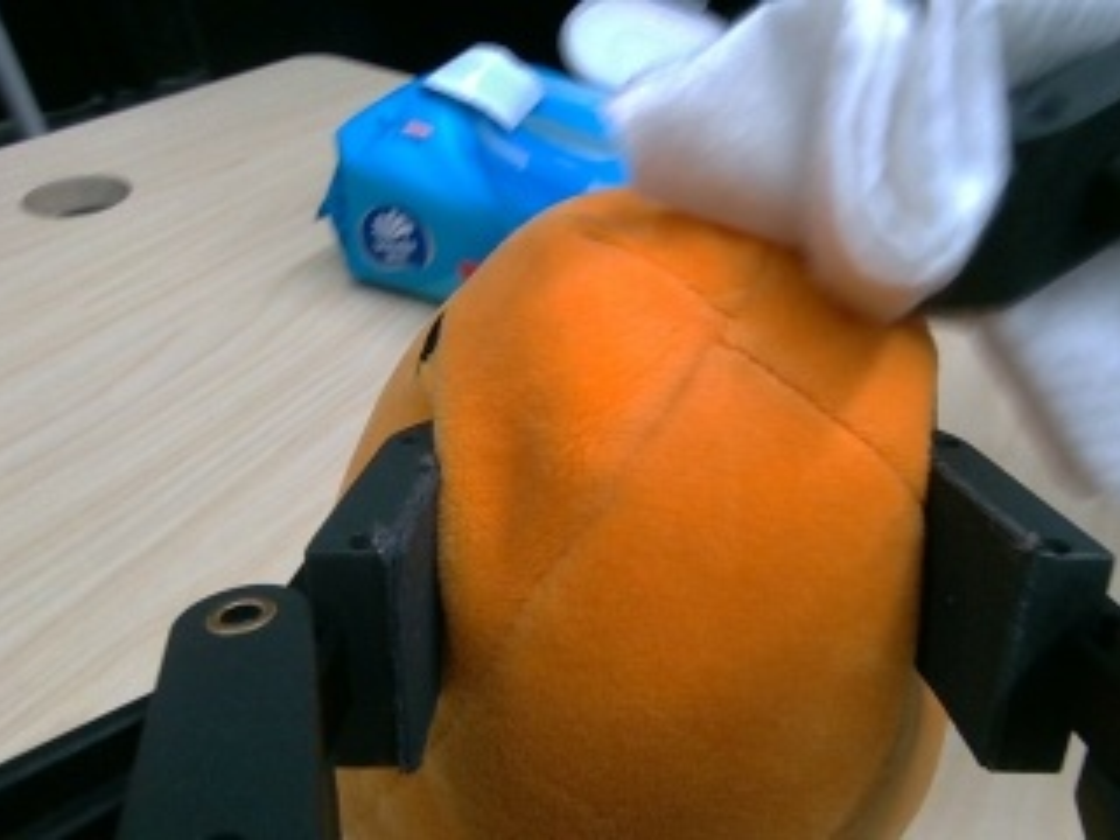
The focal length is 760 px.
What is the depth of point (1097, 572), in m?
0.07
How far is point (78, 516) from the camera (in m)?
0.24
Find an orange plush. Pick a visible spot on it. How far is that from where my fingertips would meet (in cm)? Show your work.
Where the fingertips would meet: at (670, 464), depth ≈ 11.2 cm
Orange plush: at (680, 418), depth ≈ 7.6 cm
Ahead = object depth - fingertip depth = 7.6 - 11.2 = -3.6 cm
Right of the fingertips ≈ -0.2 cm
Down from the fingertips ≈ -0.7 cm
Total distance = √(ahead² + right² + down²) = √((-3.6)² + (-0.2)² + (-0.7)²) = 3.7 cm
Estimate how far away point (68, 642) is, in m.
0.20
